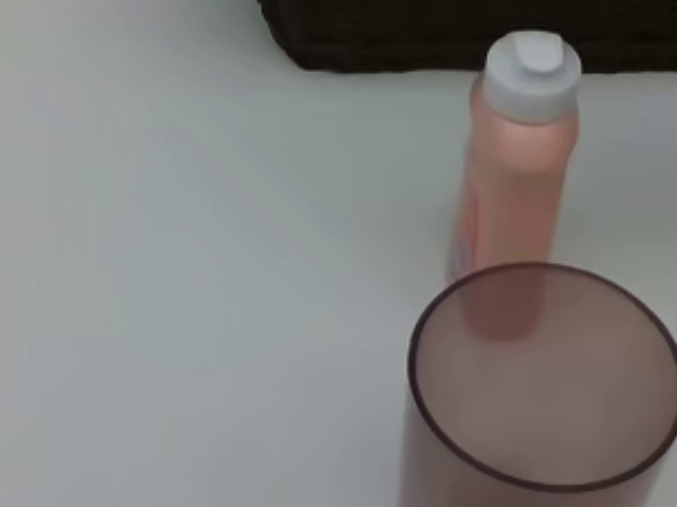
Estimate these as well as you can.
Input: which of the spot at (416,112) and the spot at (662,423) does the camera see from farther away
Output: spot at (416,112)
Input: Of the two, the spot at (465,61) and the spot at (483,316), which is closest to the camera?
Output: spot at (483,316)
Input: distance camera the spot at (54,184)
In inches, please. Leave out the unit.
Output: 20.5
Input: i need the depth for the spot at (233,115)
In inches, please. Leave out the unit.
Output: 21.6
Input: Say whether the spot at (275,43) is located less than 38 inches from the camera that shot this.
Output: Yes.
